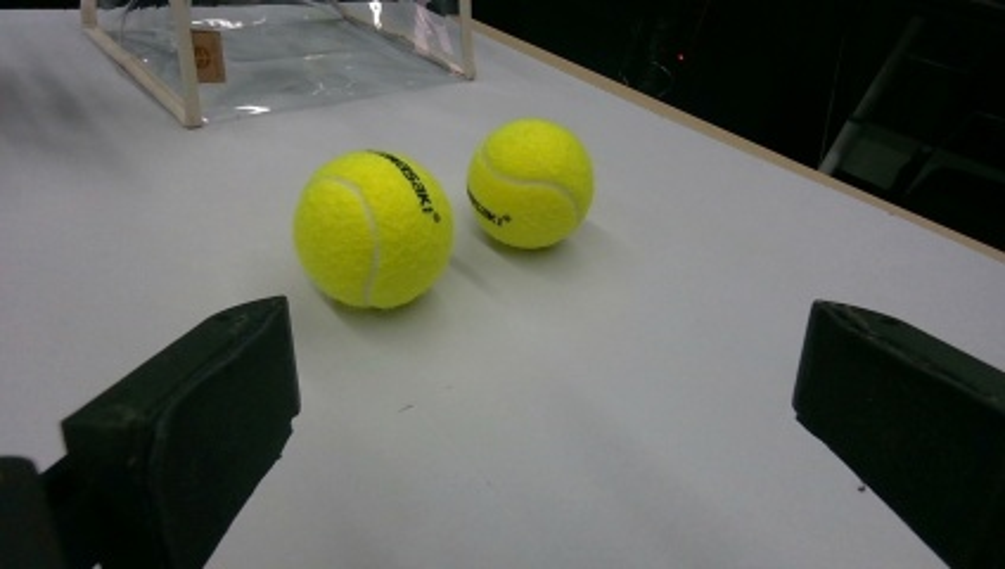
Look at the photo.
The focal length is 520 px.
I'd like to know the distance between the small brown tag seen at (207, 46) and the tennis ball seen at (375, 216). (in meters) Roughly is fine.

0.22 m.

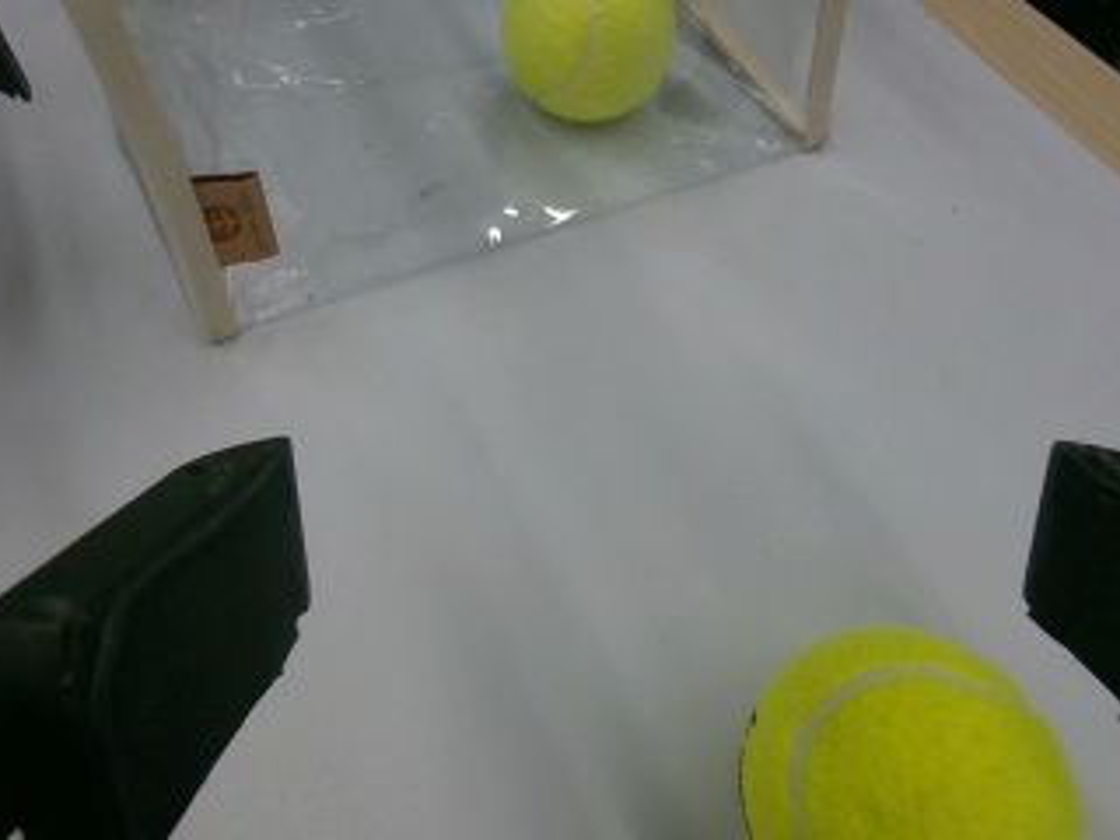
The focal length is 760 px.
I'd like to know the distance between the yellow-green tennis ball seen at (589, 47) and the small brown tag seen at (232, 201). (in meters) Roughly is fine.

0.14 m.

